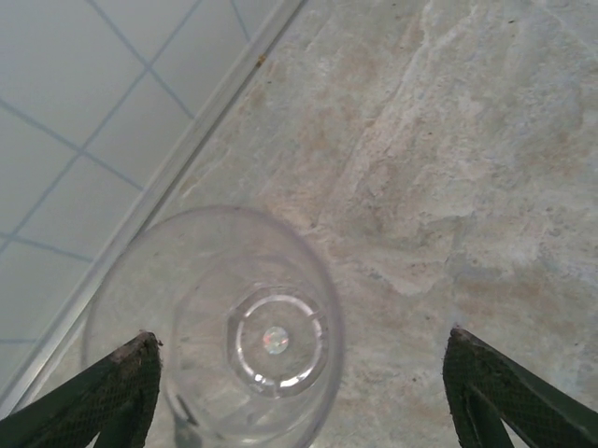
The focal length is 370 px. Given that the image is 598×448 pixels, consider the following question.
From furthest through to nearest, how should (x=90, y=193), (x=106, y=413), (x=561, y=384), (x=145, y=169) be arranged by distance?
(x=145, y=169) > (x=90, y=193) > (x=561, y=384) > (x=106, y=413)

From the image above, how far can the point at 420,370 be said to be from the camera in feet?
0.57

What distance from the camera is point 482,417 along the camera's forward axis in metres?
0.08

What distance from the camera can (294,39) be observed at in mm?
250

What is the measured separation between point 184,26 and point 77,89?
0.283 feet

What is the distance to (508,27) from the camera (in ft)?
0.71

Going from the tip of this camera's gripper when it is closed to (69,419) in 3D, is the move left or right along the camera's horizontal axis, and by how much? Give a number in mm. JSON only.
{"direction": "left", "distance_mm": 39}

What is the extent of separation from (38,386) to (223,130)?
0.690 ft

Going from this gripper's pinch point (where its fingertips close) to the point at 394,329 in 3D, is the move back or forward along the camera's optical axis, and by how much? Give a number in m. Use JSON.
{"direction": "forward", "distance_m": 0.086}

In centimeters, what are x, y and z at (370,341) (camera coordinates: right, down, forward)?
(3.6, 5.7, 18.2)

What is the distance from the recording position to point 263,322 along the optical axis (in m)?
0.20

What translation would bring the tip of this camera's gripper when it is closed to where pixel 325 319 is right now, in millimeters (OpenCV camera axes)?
(13, 16, 94)

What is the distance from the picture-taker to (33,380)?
0.26 metres

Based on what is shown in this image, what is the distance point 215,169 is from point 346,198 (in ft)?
0.28

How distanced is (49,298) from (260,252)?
6.45 inches

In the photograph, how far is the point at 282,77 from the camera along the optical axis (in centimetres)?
24.3

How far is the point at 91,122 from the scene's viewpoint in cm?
22.3

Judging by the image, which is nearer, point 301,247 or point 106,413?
point 106,413

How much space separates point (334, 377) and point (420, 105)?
160 millimetres

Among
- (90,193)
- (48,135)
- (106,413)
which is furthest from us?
(90,193)

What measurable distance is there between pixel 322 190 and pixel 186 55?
5.79 inches

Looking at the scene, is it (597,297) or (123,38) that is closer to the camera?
(597,297)

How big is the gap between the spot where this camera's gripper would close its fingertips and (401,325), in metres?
0.10

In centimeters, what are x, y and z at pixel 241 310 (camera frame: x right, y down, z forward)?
(-3.1, 4.6, 20.1)

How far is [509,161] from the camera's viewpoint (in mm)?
194

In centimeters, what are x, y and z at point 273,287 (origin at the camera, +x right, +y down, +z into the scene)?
(-1.3, 3.4, 20.1)
